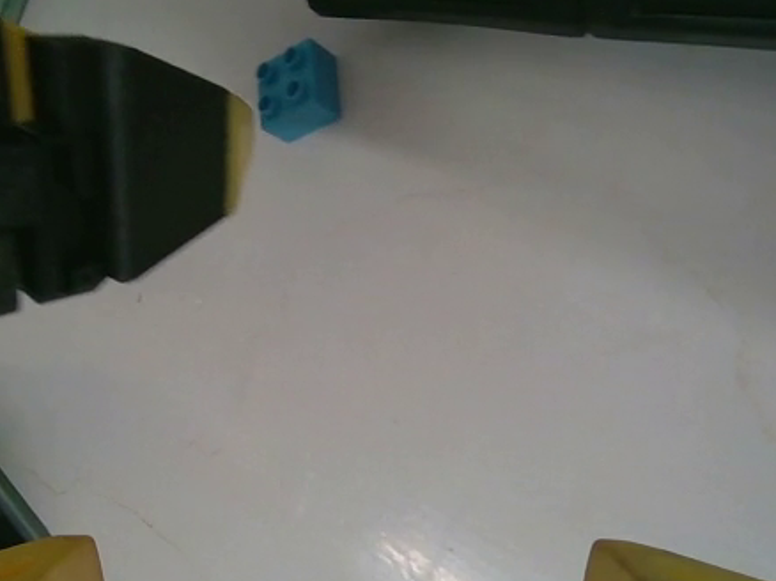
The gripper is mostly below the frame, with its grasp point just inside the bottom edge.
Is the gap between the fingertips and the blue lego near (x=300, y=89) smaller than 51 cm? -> Yes.
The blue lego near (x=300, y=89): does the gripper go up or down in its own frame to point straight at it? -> Up.
